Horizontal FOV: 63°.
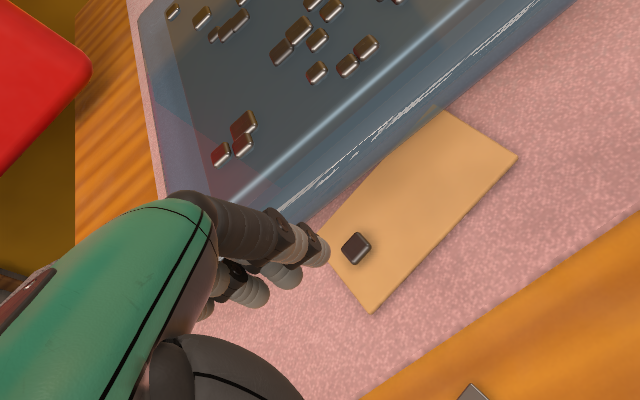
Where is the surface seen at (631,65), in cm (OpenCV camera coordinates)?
(17.3, -7.5, 29.0)

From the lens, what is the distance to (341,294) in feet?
1.12

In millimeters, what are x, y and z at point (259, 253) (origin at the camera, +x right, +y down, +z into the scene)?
(-20, 18, 172)

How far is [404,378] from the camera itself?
0.29 m

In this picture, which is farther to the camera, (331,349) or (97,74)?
(97,74)

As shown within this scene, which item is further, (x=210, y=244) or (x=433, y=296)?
(x=433, y=296)

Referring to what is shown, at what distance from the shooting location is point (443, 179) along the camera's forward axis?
0.33m

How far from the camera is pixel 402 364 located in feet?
0.97

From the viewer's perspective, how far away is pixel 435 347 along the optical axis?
0.959ft

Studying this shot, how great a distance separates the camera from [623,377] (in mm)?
234

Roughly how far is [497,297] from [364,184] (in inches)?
4.89

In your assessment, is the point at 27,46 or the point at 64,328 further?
the point at 27,46

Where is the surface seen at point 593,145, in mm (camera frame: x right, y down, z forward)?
(149, -30, 283)

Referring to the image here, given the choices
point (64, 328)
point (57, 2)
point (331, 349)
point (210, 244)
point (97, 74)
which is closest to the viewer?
point (64, 328)

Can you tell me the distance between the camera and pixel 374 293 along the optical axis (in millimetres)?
322

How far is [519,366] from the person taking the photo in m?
0.26

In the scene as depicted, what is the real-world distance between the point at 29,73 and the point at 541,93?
650 millimetres

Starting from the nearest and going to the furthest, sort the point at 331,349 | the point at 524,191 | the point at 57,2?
the point at 524,191
the point at 331,349
the point at 57,2

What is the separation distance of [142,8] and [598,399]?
2.591 ft

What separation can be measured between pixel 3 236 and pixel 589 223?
1.98 m

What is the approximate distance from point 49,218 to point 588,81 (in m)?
1.88

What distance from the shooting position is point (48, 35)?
0.69 m

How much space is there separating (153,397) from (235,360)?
0.02 metres
